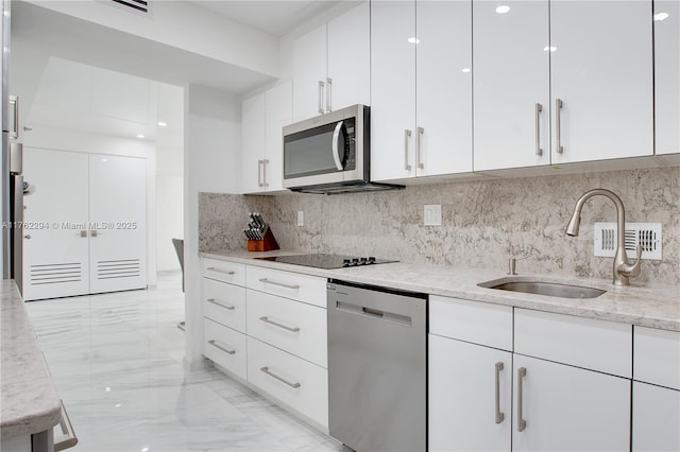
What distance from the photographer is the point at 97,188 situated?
5.70 m

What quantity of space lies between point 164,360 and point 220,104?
2097 mm

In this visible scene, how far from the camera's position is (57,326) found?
4.09 meters

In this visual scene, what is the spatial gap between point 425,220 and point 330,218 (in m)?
0.82

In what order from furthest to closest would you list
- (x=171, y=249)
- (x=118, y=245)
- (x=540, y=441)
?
(x=171, y=249) → (x=118, y=245) → (x=540, y=441)

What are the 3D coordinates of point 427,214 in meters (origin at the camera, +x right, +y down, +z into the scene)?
(0.51, -0.06, 2.29)

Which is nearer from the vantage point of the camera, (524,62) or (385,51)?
(524,62)

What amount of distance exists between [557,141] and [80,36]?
2.49 metres

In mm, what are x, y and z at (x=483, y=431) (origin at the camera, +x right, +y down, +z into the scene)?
(504, 719, 1377)

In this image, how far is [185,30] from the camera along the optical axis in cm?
241

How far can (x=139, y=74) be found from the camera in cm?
280

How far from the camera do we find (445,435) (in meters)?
1.47

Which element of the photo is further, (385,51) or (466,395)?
(385,51)

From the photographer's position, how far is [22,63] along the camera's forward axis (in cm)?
263

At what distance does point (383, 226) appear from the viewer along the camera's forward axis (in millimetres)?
2529

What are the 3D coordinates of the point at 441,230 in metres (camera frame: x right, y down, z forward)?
(0.57, 0.03, 2.22)

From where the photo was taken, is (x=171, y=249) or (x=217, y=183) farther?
(x=171, y=249)

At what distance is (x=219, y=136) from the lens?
3.13m

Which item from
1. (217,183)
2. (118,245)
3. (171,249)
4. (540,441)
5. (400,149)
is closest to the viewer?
(540,441)

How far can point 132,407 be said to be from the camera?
7.69 feet

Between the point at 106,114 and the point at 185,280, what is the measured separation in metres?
2.96

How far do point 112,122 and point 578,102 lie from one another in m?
5.38

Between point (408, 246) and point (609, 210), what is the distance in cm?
104
